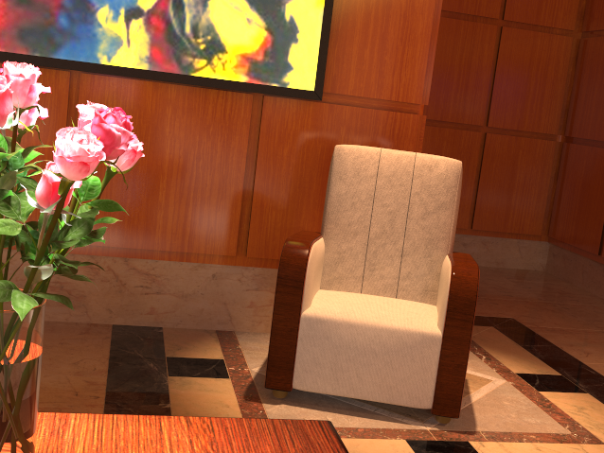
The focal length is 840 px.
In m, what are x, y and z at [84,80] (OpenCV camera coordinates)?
(-0.94, -0.63, 3.66)

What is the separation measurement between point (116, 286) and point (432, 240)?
1469mm

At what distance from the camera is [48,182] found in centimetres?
98

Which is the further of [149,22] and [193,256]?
[193,256]

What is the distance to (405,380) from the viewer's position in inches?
121

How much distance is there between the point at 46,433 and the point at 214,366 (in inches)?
82.2

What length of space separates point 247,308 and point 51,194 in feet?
10.0

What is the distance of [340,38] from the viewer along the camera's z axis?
3.83 meters

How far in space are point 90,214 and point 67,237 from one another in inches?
3.6

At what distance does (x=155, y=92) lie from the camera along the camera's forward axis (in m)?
3.72

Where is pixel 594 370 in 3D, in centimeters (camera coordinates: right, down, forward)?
(143, 70, 405)

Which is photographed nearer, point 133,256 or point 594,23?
point 133,256

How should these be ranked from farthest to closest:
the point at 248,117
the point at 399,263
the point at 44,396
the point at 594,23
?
the point at 594,23
the point at 248,117
the point at 399,263
the point at 44,396

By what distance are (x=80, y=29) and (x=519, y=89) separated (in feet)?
12.5

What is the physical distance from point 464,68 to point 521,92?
499 mm

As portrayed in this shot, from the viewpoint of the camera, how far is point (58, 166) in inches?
37.3

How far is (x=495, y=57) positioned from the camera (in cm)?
630

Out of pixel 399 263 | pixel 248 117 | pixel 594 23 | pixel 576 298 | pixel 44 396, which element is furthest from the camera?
pixel 594 23

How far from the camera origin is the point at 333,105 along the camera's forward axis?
153 inches

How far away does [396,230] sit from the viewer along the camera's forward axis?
135 inches

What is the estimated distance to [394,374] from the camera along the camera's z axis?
10.1 feet

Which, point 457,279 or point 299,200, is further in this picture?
point 299,200

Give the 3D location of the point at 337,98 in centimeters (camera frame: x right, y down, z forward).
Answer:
(17, -59, 390)
